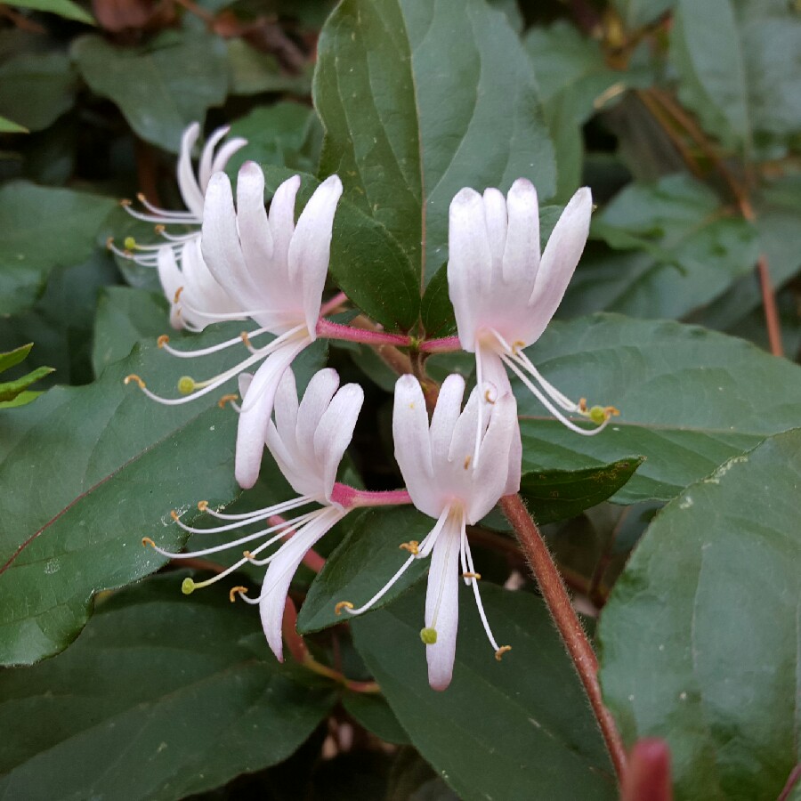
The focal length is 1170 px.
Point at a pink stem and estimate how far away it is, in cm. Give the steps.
Position in the image: (360, 335)
Edge pixels: (317, 327), (410, 343)
Size in pixels = √((410 - 317)² + (343 - 327)²) = 94 px
Physical size ≈ 1.0 cm
Depth = focal length × physical size / size in pixels = 1170 × 1.0 / 94 = 12.4 cm
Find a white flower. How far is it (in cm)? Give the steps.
Position in the image: (259, 290)
Edge pixels: (238, 480), (286, 181)
Size in pixels = √((286 - 238)² + (480 - 181)²) = 303 px
Physical size ≈ 3.0 cm
Depth = focal length × physical size / size in pixels = 1170 × 3.0 / 303 = 11.6 cm
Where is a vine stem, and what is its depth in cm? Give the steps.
Position in the image: (564, 620)
Edge pixels: (511, 495), (623, 775)
Size in pixels = √((623 - 511)² + (775 - 495)²) = 302 px
Physical size ≈ 3.1 cm
Depth = focal length × physical size / size in pixels = 1170 × 3.1 / 302 = 12.0 cm
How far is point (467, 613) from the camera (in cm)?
14.0
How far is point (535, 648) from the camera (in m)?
0.136
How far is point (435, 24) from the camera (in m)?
0.147
